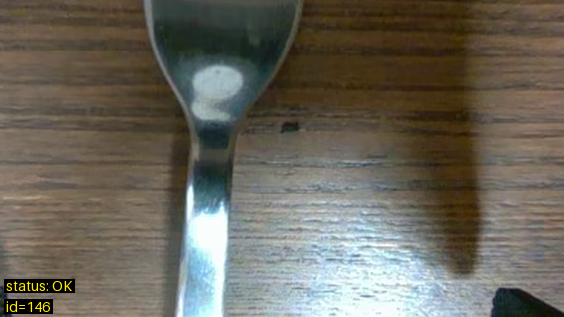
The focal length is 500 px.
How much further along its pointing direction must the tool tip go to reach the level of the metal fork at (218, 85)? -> approximately 0.7 cm
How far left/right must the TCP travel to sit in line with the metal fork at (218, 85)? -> left: 0.4 cm
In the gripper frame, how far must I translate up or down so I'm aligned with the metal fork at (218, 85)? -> up: 4.3 cm
